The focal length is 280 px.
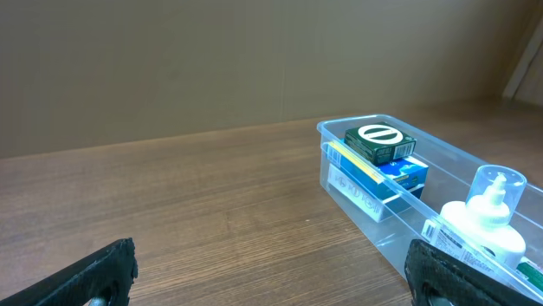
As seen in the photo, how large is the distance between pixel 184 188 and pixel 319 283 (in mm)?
247

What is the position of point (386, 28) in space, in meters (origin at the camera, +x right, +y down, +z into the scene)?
(0.265, -0.287, 0.644)

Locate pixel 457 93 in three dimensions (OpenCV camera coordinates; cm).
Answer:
(54.9, -17.6, 82.1)

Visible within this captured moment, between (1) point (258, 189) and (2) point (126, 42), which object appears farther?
(2) point (126, 42)

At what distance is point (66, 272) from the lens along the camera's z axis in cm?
6.8

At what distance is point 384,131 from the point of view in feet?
1.214

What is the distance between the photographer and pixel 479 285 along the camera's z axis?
0.207ft

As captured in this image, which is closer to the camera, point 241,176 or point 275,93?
point 241,176

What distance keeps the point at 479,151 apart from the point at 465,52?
14.27 inches

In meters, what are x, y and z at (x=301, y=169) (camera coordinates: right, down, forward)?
(0.052, 0.028, 0.481)

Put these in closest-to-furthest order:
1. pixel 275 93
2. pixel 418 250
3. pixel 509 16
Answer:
pixel 418 250 → pixel 275 93 → pixel 509 16

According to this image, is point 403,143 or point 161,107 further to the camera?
point 161,107

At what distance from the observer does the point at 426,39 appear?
0.696 meters

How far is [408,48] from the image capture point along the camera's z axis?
0.691 meters

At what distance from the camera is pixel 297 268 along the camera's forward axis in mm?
303

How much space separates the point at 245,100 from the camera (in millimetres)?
613

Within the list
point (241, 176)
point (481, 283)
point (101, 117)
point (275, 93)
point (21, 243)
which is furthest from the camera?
point (275, 93)

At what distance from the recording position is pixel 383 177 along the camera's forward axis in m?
0.284

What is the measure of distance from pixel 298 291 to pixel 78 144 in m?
0.503

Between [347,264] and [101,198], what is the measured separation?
35.2 centimetres

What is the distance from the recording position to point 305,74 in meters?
0.632

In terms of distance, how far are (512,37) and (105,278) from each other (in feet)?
3.547

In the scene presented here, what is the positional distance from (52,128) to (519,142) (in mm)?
925
